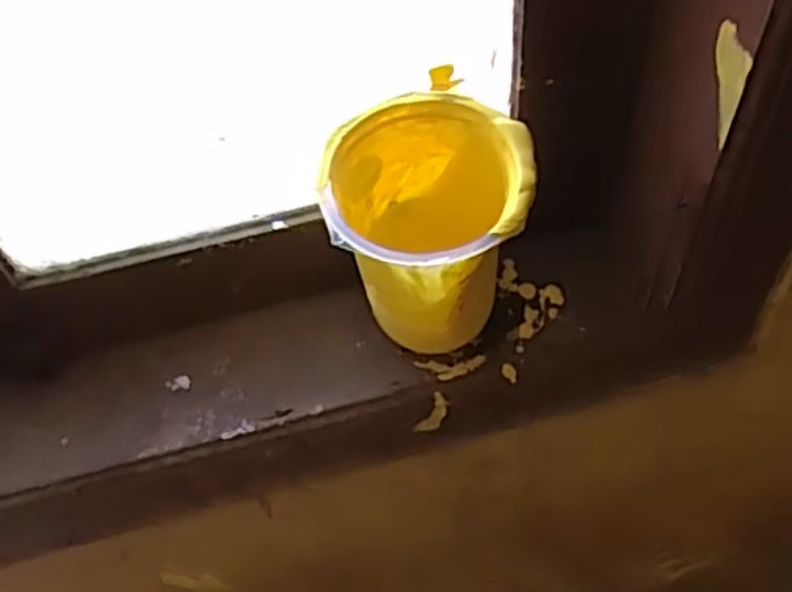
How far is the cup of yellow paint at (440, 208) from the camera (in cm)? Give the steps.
Edge pixels: (438, 65), (436, 354)
Physical size: about 14.1 cm
Size in the image = sqrt((438 - 436)^2 + (354 - 65)^2) = 289 px
Focal length: about 810 px
Distance = focal length * physical size / size in the image = 810 * 14.1 / 289 = 39.5 cm
